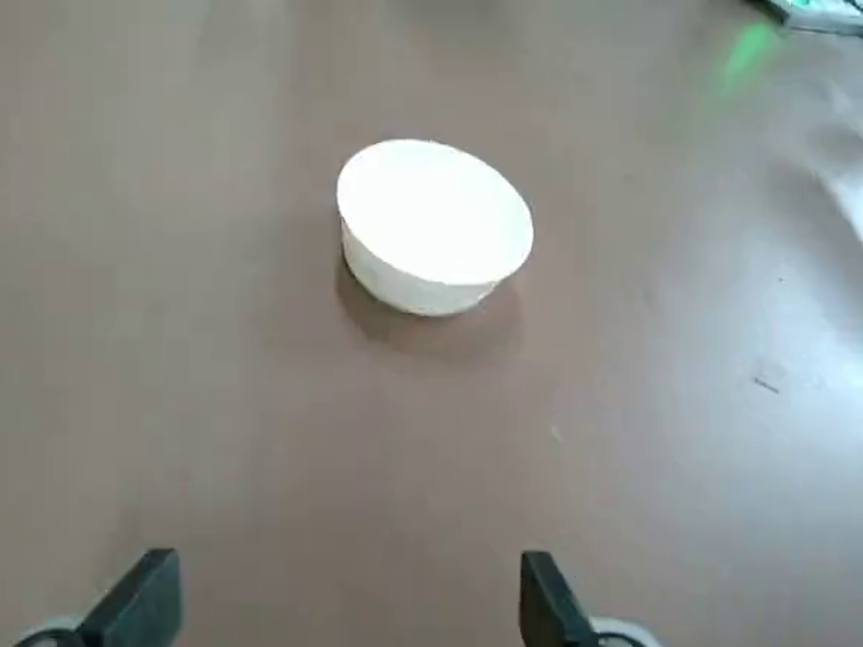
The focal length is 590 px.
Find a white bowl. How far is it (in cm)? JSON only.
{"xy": [435, 226], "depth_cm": 36.0}
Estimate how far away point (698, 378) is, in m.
0.376
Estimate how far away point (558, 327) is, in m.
0.373
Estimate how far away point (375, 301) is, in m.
0.350
